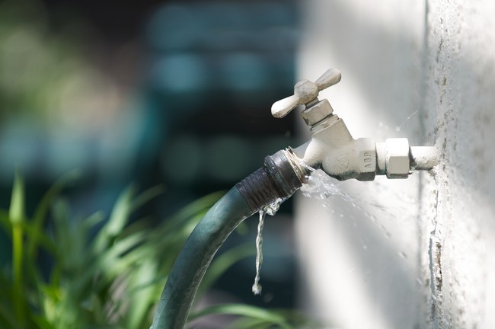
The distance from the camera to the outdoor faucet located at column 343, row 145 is 77.1 cm.
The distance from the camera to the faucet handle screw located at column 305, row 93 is 75.3 cm.
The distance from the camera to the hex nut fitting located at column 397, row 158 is 76.3 cm.
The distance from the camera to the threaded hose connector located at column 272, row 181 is 75.0 cm.
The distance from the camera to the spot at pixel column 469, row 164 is 77.0 cm.
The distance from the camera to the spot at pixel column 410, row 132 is 97.9 cm.
